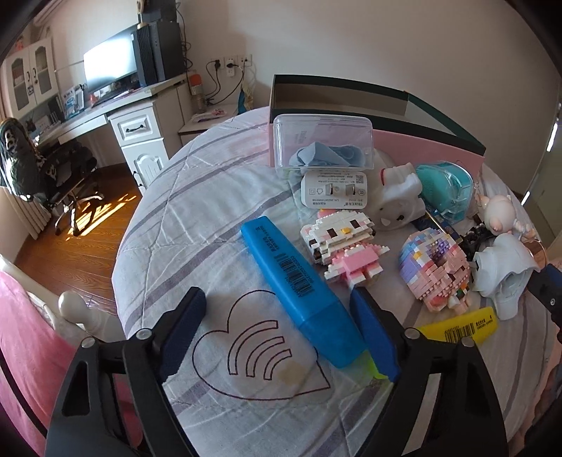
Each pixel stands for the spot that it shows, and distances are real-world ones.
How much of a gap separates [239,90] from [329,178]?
1.35 metres

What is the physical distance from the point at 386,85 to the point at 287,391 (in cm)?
157.2

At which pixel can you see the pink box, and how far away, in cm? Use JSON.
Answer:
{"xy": [426, 143], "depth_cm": 17.2}

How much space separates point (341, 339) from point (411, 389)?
4.6cm

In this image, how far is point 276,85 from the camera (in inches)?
12.70

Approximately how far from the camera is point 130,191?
4.463 feet

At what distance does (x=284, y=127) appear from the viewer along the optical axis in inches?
4.18

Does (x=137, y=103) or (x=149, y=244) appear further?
(x=137, y=103)

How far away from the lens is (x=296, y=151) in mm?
112

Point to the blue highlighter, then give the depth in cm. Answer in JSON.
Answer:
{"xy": [299, 285], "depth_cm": 10.3}

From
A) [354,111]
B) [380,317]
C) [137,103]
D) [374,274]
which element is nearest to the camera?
[380,317]

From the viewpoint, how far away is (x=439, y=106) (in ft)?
3.43

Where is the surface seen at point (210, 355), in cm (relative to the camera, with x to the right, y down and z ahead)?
(-3.3, 6.2, 9.2)

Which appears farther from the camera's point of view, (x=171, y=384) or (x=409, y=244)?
(x=409, y=244)

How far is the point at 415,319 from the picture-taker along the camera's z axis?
3.95 inches

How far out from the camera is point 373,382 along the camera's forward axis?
0.262 feet

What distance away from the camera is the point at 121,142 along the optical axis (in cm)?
84.4

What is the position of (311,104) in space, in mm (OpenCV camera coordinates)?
(63, -230, 341)

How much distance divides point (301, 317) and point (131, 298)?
10.7 centimetres
